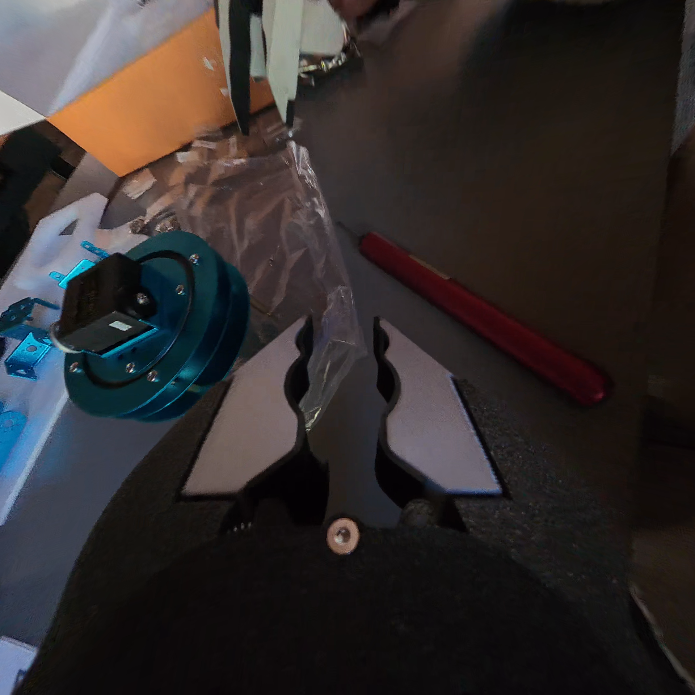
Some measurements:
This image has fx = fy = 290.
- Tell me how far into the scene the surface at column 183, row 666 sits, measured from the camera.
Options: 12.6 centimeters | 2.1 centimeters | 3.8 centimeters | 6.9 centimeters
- 3.8 centimeters
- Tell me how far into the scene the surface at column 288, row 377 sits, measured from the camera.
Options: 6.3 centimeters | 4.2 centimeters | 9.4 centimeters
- 9.4 centimeters
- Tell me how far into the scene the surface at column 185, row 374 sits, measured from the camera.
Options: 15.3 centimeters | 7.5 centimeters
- 15.3 centimeters
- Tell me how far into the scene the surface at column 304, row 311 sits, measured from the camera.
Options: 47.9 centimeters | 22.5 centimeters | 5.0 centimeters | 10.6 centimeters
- 22.5 centimeters
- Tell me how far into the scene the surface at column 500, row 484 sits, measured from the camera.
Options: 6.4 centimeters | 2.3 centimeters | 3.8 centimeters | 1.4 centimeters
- 6.4 centimeters
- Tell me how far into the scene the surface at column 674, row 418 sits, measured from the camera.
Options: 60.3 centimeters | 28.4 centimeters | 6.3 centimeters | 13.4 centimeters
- 13.4 centimeters
